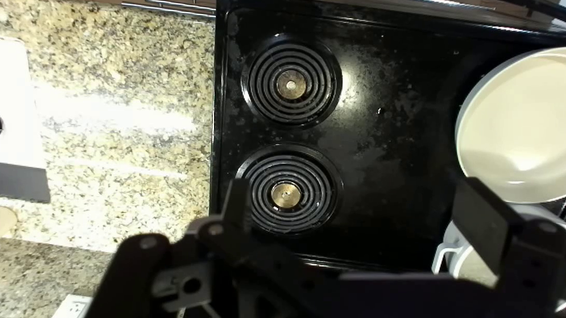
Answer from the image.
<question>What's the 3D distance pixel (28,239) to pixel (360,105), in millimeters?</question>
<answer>880 mm.</answer>
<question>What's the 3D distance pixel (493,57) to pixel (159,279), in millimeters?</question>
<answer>739 mm.</answer>
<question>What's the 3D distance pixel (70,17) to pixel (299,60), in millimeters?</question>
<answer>448 mm.</answer>
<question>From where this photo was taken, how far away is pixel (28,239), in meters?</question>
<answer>0.964 m.</answer>
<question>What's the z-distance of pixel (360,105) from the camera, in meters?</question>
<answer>0.729 m.</answer>
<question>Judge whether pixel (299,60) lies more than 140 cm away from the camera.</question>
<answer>No.</answer>
